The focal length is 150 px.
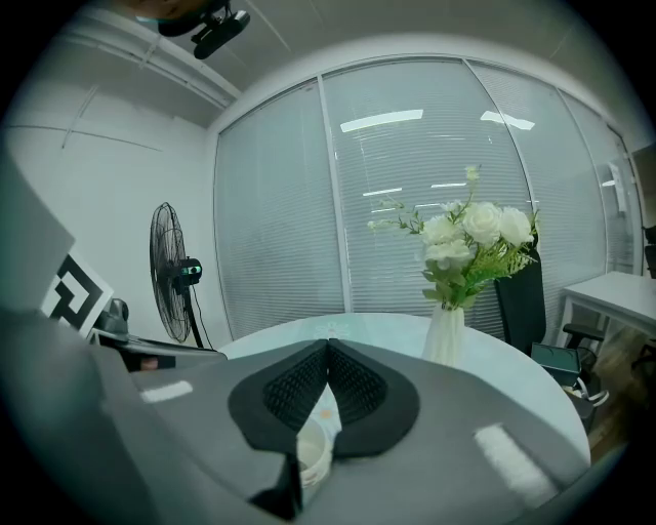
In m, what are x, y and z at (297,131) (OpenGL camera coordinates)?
(-0.194, 0.854, -0.821)

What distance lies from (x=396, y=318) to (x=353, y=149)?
87.8 centimetres

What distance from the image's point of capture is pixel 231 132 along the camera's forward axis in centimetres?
103.5

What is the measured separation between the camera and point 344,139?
72.9 centimetres

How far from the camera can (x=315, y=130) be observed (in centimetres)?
78.4

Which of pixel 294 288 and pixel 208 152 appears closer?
pixel 294 288

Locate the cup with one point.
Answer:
(313,454)

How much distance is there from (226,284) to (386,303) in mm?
1221

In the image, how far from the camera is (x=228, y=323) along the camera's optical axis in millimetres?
1214

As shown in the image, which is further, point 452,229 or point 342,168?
point 342,168

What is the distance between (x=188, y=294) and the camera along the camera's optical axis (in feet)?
2.427

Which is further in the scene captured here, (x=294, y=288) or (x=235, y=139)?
(x=235, y=139)

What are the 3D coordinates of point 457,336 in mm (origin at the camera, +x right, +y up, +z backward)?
(197, -112, -182)

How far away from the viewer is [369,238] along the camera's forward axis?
74.3cm

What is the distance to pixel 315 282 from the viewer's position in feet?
2.860

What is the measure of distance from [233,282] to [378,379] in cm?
131.6

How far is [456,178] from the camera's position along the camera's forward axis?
56.7 centimetres

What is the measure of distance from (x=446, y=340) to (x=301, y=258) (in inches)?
30.92
